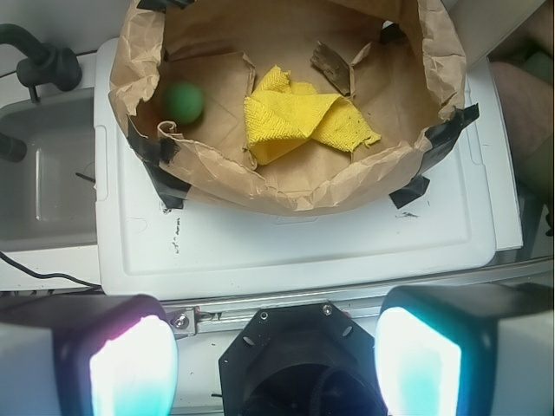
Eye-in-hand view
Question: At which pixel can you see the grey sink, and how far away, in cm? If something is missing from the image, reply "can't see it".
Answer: (48, 173), 37 centimetres

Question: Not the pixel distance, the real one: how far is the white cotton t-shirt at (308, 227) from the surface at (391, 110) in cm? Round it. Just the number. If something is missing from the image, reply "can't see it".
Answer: can't see it

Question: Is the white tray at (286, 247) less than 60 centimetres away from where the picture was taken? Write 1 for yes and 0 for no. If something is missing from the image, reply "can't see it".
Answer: 1.

